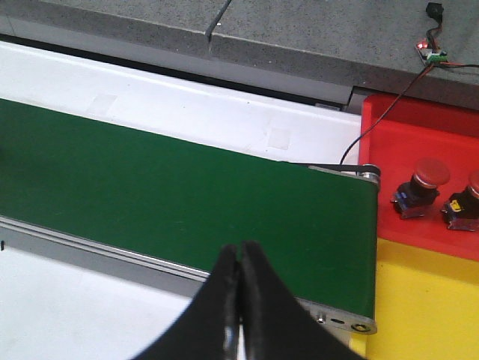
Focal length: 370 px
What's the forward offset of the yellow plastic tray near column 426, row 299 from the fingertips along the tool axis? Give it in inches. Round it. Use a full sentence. The approach-axis offset between the TCP and the yellow plastic tray near column 426, row 299 is 8 in.
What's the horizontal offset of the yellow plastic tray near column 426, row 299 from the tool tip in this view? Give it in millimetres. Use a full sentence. The lateral offset of the yellow plastic tray near column 426, row 299 from the gripper fingertips is 196 mm right.
